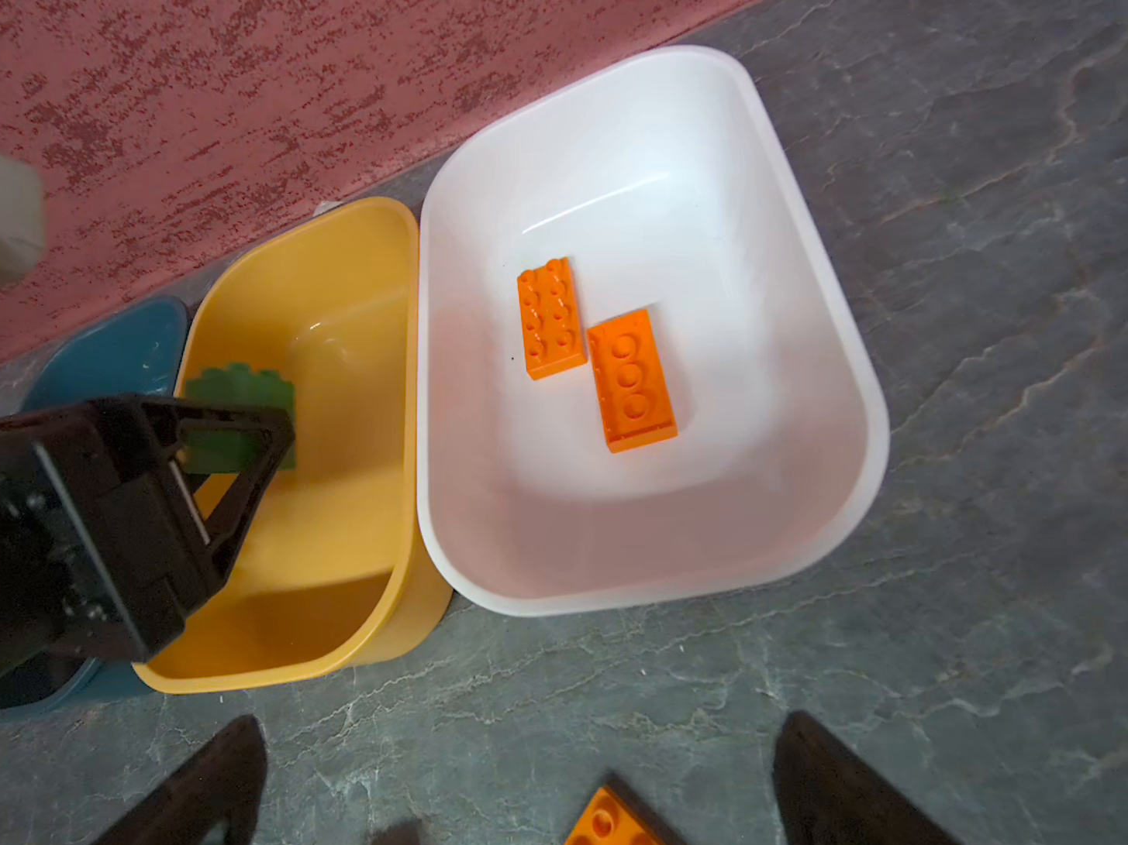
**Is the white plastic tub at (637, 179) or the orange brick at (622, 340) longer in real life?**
white plastic tub

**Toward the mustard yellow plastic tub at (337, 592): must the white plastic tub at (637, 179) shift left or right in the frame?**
left

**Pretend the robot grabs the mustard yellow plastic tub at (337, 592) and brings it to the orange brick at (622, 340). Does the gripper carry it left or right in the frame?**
right

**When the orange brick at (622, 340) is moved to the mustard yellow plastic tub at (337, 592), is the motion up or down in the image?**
down

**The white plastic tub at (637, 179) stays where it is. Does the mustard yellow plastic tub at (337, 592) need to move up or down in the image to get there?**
up

